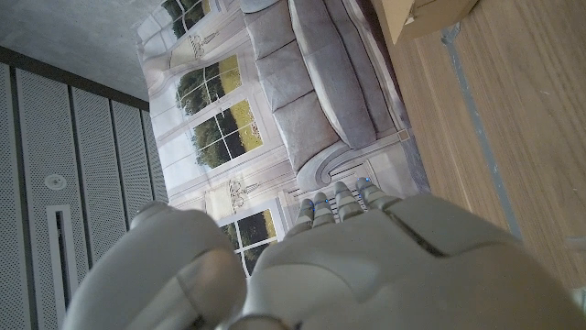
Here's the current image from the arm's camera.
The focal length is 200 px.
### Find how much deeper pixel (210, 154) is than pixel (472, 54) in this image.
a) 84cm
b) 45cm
b) 45cm

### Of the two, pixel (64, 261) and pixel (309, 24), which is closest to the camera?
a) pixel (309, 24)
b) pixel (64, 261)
a) pixel (309, 24)

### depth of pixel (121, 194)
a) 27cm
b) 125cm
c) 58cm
b) 125cm

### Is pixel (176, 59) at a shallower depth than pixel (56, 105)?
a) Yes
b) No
a) Yes

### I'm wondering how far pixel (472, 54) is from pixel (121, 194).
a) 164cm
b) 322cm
a) 164cm

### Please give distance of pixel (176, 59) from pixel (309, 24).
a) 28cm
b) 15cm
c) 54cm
c) 54cm

